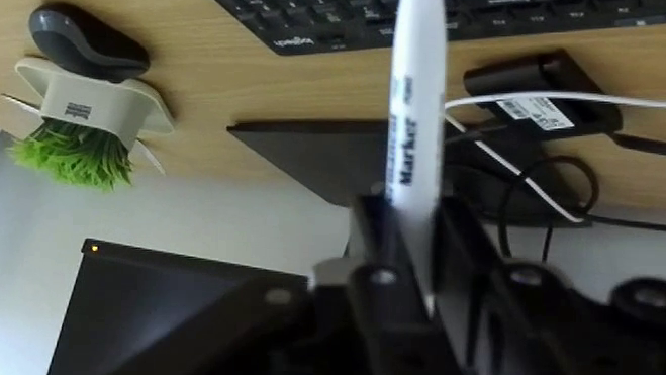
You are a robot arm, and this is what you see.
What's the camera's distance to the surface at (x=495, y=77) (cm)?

46.5 centimeters.

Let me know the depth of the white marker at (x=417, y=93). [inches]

6.3 inches.

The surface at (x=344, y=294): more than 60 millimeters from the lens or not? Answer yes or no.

Yes.

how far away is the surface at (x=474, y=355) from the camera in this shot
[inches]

5.5 inches.

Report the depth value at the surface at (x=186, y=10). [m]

0.509 meters.

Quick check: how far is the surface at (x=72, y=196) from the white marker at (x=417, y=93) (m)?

1.053 meters.

